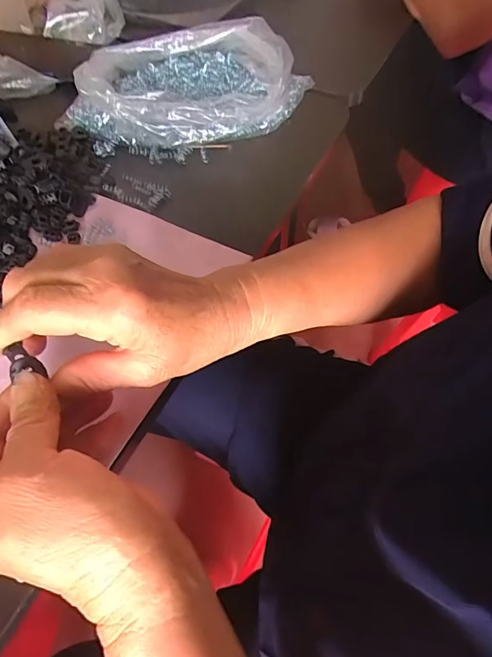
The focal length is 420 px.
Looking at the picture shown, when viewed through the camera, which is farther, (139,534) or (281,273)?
(281,273)

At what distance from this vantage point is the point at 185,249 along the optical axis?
35.7 centimetres

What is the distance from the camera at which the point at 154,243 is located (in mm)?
356

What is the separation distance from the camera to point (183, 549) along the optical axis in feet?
0.646

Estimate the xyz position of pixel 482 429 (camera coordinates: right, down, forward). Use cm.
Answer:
(10.7, 4.6, 18.9)

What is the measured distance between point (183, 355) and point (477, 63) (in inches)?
28.15

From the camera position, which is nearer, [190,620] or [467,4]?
[190,620]

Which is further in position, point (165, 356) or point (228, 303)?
point (228, 303)

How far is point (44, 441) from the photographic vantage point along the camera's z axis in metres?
0.195

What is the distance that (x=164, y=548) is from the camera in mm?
182

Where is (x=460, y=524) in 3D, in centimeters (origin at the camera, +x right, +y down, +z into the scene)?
(8.9, 8.1, 17.3)

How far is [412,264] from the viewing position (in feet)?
1.000

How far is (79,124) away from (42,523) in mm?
409

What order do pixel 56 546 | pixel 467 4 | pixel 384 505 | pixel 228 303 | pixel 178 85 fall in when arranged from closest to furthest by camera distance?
pixel 56 546, pixel 384 505, pixel 228 303, pixel 178 85, pixel 467 4

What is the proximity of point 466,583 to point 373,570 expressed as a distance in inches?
2.70

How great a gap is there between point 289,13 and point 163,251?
573mm

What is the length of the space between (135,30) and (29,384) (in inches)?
22.35

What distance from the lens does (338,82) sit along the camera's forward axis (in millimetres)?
917

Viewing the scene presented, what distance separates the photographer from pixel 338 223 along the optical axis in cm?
135.5

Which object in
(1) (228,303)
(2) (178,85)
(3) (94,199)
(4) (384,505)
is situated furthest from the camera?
(2) (178,85)

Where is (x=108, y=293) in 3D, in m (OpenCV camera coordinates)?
(-0.066, -0.016, 0.199)

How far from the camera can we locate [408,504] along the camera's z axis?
0.656 ft

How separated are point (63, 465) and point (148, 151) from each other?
338 millimetres
